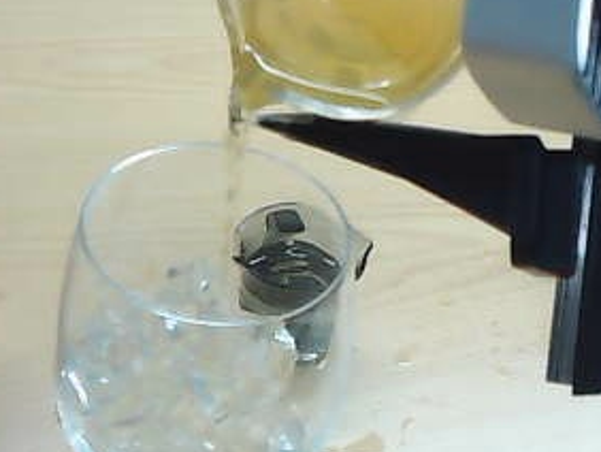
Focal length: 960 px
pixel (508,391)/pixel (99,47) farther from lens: pixel (99,47)
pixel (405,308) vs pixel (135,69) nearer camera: pixel (405,308)
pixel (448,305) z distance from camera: 509 millimeters
